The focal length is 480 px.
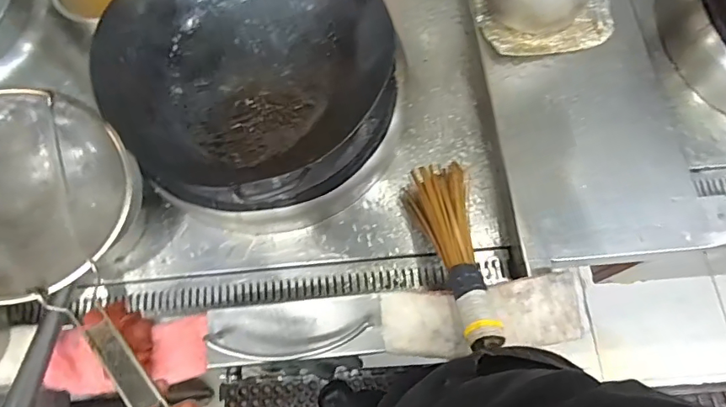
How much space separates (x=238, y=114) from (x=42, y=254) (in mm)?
345

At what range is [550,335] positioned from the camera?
0.66 m

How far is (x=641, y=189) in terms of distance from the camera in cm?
75.0

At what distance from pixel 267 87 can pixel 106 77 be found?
0.23 m

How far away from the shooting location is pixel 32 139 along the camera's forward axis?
0.60m

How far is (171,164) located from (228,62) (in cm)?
21.1

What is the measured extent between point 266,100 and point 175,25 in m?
0.20

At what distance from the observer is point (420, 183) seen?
766 mm

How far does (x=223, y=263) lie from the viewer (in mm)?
819

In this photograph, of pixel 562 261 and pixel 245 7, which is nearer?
pixel 562 261

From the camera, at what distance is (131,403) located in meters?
0.41

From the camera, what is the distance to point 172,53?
766mm

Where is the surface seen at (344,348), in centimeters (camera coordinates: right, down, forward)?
(-2.7, 20.8, 68.2)

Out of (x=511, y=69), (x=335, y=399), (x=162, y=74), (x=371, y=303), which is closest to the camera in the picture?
(x=371, y=303)

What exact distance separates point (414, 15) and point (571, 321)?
0.62 metres

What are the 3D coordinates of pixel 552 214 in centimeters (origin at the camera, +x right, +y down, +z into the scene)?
(29.9, 1.7, 75.3)

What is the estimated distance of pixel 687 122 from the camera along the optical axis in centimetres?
86.0

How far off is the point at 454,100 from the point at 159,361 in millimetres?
650

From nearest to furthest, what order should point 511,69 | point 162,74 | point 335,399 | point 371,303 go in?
point 371,303 < point 162,74 < point 511,69 < point 335,399

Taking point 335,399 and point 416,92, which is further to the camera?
point 335,399

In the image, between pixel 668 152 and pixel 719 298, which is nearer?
pixel 668 152

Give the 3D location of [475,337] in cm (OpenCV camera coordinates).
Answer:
(14.3, 17.1, 60.5)

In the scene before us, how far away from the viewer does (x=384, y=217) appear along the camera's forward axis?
2.719 ft
